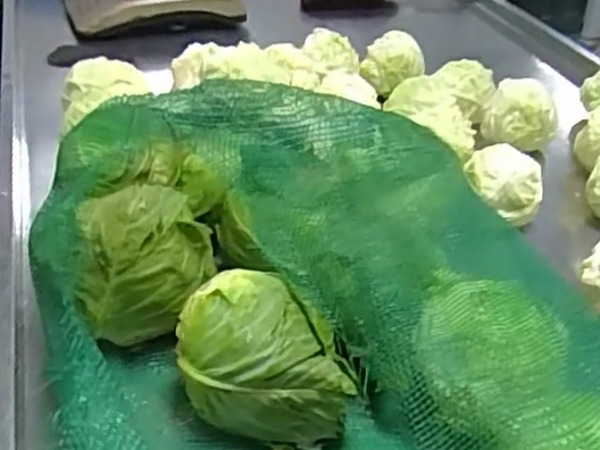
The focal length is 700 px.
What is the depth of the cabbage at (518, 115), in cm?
117.1
